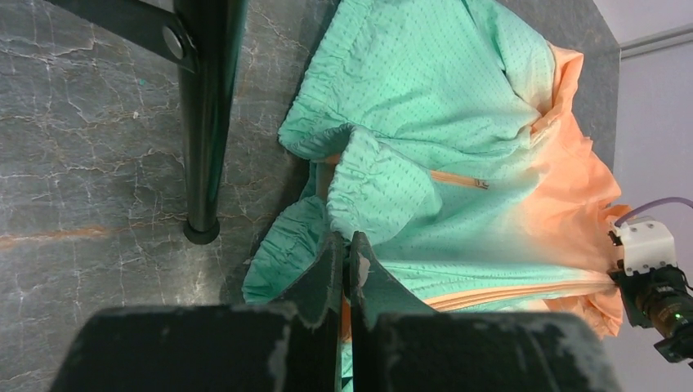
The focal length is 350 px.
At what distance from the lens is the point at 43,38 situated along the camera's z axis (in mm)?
167

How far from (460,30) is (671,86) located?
0.658 meters

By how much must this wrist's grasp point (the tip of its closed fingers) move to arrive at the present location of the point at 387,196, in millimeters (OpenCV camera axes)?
(25, -19, 79)

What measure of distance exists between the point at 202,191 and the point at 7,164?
0.100m

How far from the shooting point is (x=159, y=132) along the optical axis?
197 millimetres

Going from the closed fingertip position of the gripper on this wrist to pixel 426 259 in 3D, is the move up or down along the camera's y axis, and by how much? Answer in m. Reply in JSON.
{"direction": "down", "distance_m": 0.031}

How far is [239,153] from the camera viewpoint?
8.92 inches

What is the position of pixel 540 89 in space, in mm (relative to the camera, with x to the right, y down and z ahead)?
(237, -135, 441)

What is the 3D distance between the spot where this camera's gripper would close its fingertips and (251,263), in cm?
10.3

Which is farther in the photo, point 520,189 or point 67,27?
point 520,189

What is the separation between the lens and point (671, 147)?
68.0 cm

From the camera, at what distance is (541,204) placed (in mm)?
443

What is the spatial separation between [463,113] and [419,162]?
83 millimetres

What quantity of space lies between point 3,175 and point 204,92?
0.144 metres

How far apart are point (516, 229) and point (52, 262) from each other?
1.287 ft

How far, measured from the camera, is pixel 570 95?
0.455 meters

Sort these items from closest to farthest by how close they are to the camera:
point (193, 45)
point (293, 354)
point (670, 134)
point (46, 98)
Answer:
point (293, 354) < point (193, 45) < point (46, 98) < point (670, 134)

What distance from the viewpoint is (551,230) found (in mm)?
447

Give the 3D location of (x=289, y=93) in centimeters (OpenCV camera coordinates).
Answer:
(-4.4, -7.3, 25.0)

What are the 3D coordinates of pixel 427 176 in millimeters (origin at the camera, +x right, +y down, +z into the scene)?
(54, -14, 251)

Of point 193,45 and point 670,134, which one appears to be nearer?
point 193,45

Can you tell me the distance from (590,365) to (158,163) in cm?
21.4

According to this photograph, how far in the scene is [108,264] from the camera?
0.182 metres

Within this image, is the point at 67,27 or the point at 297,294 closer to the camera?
the point at 297,294

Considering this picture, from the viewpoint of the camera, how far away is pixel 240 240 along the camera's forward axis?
227mm

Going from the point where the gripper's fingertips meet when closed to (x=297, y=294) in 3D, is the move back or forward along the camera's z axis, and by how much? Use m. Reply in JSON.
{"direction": "back", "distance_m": 0.064}

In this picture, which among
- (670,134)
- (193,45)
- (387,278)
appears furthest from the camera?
(670,134)
